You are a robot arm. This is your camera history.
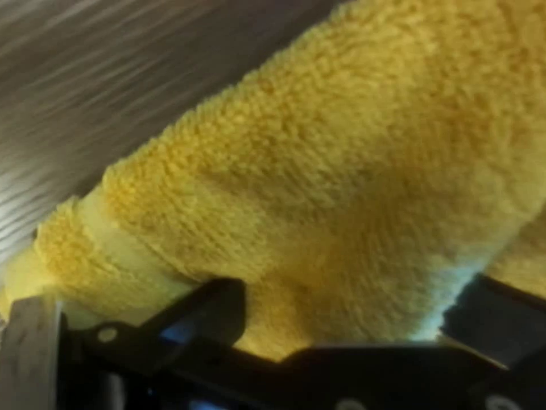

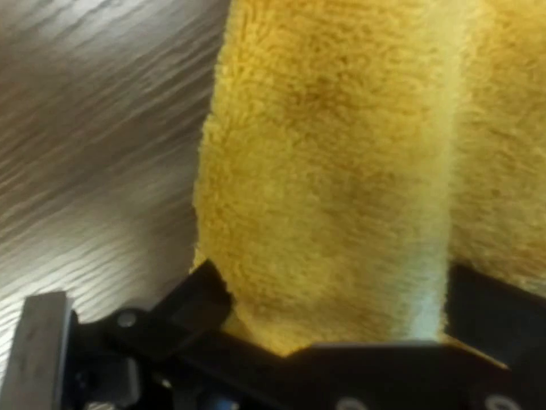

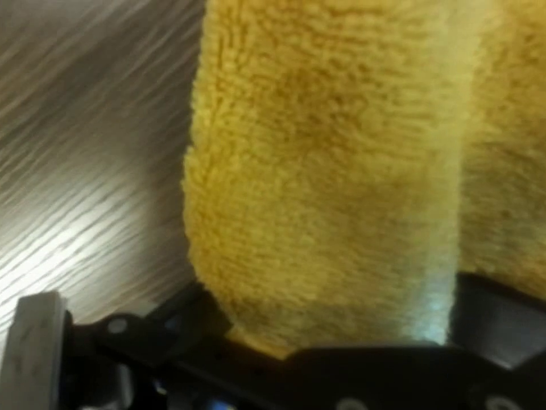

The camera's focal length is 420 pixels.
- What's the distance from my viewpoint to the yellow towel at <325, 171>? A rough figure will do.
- About 113 mm.
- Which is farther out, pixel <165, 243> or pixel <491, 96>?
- Pixel <165, 243> is the more distant one.
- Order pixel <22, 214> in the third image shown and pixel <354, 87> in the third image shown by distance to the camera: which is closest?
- The nearer one is pixel <354, 87> in the third image shown.
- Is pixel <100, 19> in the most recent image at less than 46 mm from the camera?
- No.
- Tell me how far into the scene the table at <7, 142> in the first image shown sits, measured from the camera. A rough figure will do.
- 110 mm.
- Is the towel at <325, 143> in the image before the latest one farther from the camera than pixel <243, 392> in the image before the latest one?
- Yes.
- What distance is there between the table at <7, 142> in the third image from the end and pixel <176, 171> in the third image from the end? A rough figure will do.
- Around 46 mm, point to point.
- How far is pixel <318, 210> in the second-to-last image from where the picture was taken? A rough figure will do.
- Approximately 127 mm.
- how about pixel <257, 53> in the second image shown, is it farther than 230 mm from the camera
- No.
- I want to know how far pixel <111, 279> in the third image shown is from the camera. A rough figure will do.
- Around 147 mm.
